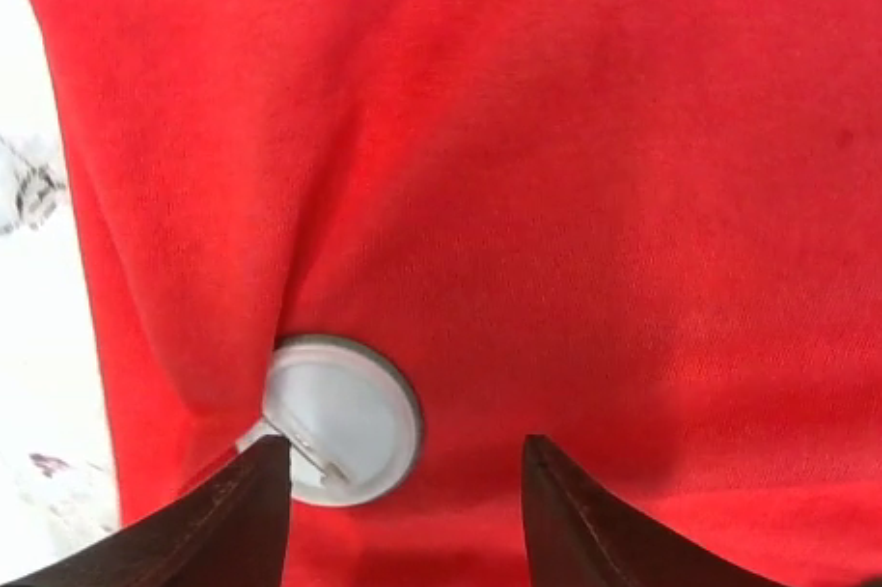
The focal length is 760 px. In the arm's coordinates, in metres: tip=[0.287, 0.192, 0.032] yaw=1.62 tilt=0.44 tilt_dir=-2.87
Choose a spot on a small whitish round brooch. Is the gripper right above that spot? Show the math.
Small whitish round brooch: at (338, 421)
Going straight down, the gripper lands at: (412, 418)
Offset right in the image ≈ -0.016 m
Offset up in the image ≈ -0.001 m
Image right, in the arm's axes = (cos(yaw), sin(yaw)) = (cos(1.62), sin(1.62)) = (-0.049, 0.999)
Image up, in the arm's axes = (-sin(yaw), cos(yaw)) = (-0.999, -0.049)
Move = offset right × image right + offset up × image up = -0.016 × (-0.049, 0.999) + (-0.001) × (-0.999, -0.049) = (0.002, -0.016) m
New position = tip + move = (0.287, 0.192) + (0.002, -0.016) = (0.289, 0.176) m
Length of the move = √(0.002² + (-0.016)²) = 0.016 m
Lined up (within 0.02 m)? 0.016 < 0.02, so yes
